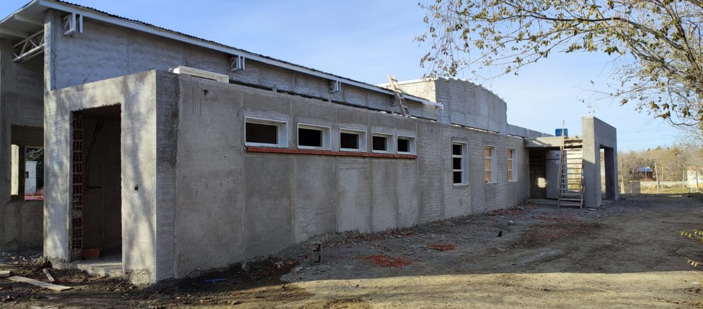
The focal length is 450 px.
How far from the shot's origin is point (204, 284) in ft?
23.1

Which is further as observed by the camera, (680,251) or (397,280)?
(680,251)

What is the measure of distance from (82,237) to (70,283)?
182 centimetres

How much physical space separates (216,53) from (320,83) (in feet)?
12.3

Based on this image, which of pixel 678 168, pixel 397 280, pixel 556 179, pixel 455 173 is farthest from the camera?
pixel 678 168

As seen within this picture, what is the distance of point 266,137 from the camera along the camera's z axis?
38.1ft

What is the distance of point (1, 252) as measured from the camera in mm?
9781

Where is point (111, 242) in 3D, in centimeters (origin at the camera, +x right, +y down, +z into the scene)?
(-537, 197, 1000)

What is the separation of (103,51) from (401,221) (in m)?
8.33

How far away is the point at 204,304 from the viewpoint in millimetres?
6270

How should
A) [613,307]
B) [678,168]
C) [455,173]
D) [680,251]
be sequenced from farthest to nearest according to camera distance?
[678,168] → [455,173] → [680,251] → [613,307]

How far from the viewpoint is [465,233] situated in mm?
12562

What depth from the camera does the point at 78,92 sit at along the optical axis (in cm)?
789

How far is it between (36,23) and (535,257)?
11.3m

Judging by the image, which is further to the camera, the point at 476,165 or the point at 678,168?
the point at 678,168

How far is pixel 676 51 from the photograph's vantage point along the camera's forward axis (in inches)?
275

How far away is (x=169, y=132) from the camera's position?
6.87 meters

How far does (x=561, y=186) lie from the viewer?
2130cm

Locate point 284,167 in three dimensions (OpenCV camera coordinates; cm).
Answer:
(-133, 26, 890)

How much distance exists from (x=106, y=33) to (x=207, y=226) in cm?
506

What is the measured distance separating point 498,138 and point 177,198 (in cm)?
1487

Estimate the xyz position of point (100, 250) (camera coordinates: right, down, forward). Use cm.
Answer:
(-488, 187, 868)
